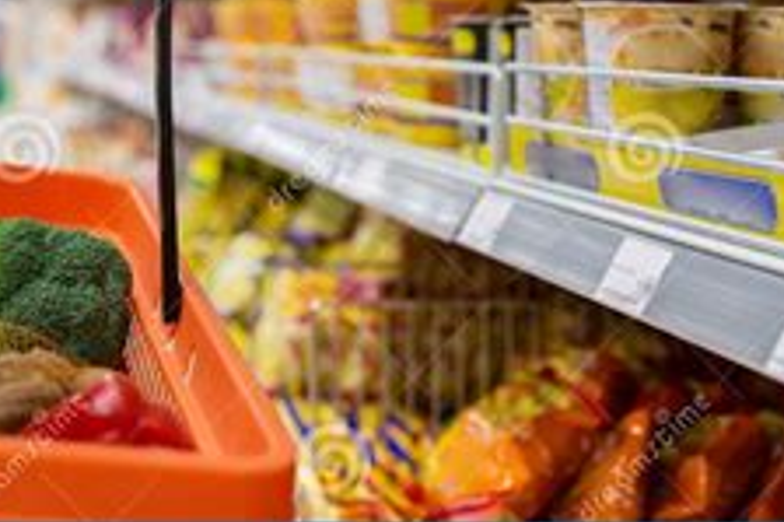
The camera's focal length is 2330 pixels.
* **far object the packaged food product seen at x=526, y=436 vs the broccoli:** the packaged food product
